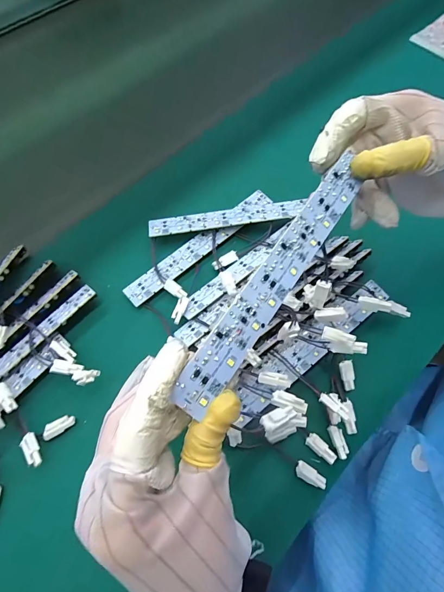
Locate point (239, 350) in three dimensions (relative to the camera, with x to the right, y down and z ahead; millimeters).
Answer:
(9, 28, 173)

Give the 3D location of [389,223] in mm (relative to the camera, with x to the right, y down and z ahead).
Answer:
(114, -49, 225)

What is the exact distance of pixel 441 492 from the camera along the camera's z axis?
0.200 m

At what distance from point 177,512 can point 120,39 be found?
76.0cm

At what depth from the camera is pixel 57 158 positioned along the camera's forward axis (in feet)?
1.607

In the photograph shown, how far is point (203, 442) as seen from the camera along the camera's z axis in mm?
158

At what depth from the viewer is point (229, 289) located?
0.319m

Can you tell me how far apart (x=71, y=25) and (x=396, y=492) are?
811 millimetres

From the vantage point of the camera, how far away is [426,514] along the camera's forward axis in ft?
0.684

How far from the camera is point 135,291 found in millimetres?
335

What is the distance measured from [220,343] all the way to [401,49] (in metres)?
0.614

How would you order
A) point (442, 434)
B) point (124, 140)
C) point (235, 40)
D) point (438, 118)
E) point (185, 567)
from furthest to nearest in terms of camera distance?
point (235, 40), point (124, 140), point (442, 434), point (438, 118), point (185, 567)

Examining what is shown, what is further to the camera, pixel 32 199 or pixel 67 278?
pixel 32 199

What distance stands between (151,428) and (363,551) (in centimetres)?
21.8

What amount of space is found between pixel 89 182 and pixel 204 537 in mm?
488

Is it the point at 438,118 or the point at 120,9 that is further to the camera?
the point at 120,9

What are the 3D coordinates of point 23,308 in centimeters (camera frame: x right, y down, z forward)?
(-19.4, 1.2, 32.2)

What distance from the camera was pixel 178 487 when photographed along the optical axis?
0.154m

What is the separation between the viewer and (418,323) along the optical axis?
0.353 meters

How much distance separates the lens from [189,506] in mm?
147

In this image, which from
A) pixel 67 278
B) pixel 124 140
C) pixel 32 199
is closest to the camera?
pixel 67 278

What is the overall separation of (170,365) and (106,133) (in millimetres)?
435

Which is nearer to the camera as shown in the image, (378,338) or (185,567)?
(185,567)
